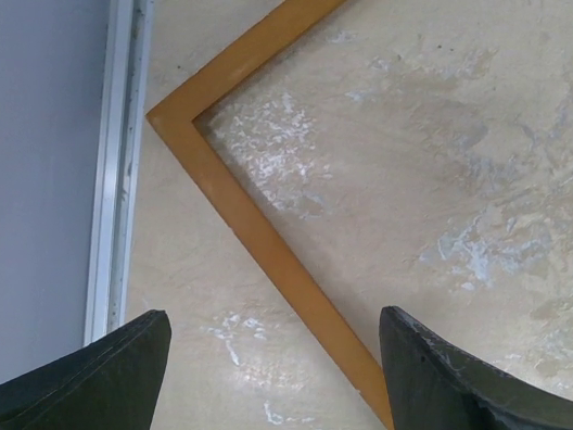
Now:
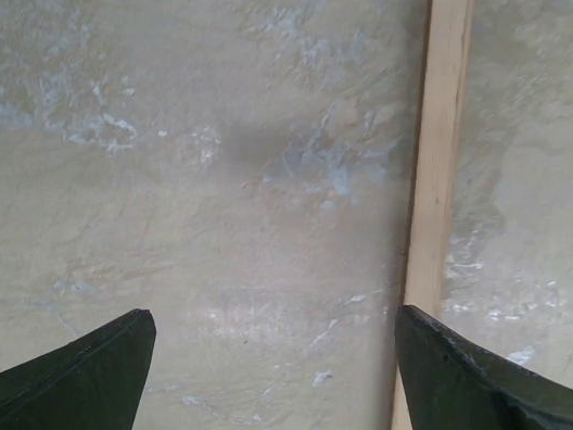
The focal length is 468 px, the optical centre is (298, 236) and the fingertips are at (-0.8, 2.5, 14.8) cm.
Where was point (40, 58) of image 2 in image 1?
[265, 142]
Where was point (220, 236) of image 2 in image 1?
[376, 297]
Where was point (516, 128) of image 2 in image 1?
out of view
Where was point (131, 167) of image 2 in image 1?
[316, 233]
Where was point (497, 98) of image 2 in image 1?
out of view
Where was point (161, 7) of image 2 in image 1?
[366, 119]
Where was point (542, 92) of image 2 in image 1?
out of view
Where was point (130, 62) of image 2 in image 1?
[334, 155]
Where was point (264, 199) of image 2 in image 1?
[417, 274]
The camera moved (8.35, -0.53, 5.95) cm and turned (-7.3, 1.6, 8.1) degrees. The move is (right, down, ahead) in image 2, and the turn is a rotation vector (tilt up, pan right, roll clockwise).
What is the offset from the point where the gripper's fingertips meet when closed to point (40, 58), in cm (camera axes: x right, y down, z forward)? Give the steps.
In image 1: (265, 142)
Lens distortion: small
With the camera's turn undone = (265, 142) rotated by (7.3, -1.6, -8.1) degrees = (233, 85)
Parallax in x = 233 - 40 = 193 px
Pixels from centre = 233 - 298 = -65 px
Depth = (focal length · move right - pixels from centre · move ahead) / parallax = (468 · 8.35 - (-65) · 5.95) / 193 = (3907.8 - (-386.75)) / 193 = 4294.55 / 193 = 22.3 cm
Right of the camera ≈ -12.5 cm
Down from the camera ≈ -8.6 cm
Offset = (right, down, depth) - fingertips = (-12.5, -8.6, 22.3) - (-0.8, 2.5, 14.8) = (-11.7, -11.1, 7.5) cm
Is that point where the fingertips would close? no
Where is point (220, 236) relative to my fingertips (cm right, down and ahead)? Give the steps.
In image 1: (376, 297)
Lens distortion: small
With the camera's turn undone = (376, 297) rotated by (7.3, -1.6, -8.1) degrees = (366, 227)
Parallax in x = 366 - 220 = 146 px
Pixels from centre = 366 - 298 = 68 px
Depth = (focal length · move right - pixels from centre · move ahead) / parallax = (468 · 8.35 - 68 · 5.95) / 146 = (3907.8 - 404.6) / 146 = 3503.2 / 146 = 24.0 cm
Right of the camera = (x - centre x) · depth / focal length = (220 - 298) · 24.0 / 468 = -4.0 cm
Down from the camera = (y - centre y) · depth / focal length = (236 - 236) · 24.0 / 468 = 0.0 cm
Offset = (right, down, depth) - fingertips = (-4.0, 0.0, 24.0) - (-0.8, 2.5, 14.8) = (-3.2, -2.5, 9.2) cm
Is that point where the fingertips would close? no
